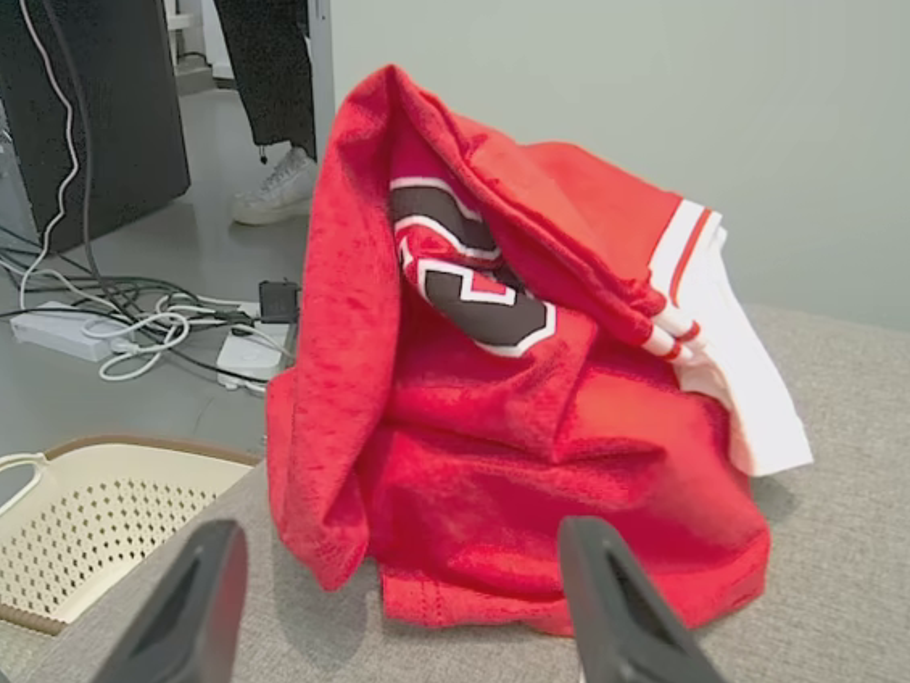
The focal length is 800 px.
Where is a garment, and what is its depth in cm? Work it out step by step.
Pixel: (519, 308)
Opposite edges: (301, 307), (744, 473)
Size in pixels = √((744 - 301)² + (473 - 307)²) = 473 px
Physical size ≈ 15.0 cm
Distance = focal length × physical size / size in pixels = 800 × 15.0 / 473 = 25.4 cm
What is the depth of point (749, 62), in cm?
62.8
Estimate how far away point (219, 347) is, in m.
1.323
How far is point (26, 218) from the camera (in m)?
1.548
